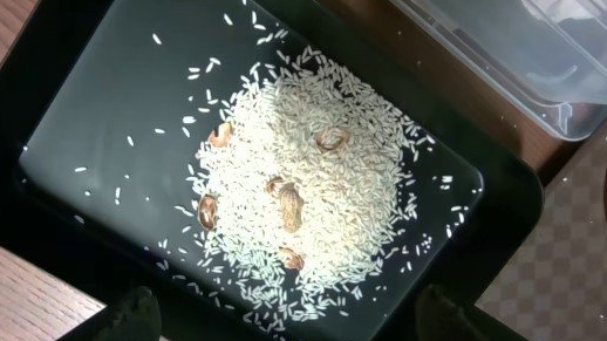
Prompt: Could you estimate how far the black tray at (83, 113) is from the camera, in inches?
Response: 8.2in

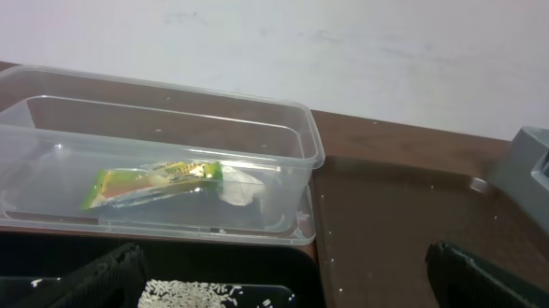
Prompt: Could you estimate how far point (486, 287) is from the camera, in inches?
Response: 2.7in

